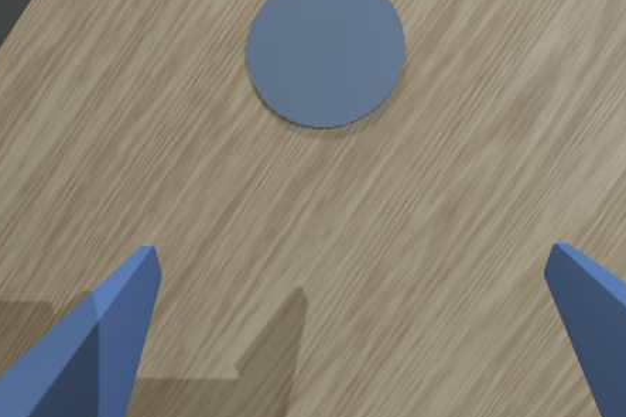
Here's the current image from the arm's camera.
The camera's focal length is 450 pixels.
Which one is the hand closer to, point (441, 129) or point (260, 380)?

Point (441, 129).

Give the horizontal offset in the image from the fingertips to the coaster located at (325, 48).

Left: 0.4cm.

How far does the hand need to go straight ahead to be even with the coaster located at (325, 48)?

17.7cm.

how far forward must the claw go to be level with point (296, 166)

14.3cm.

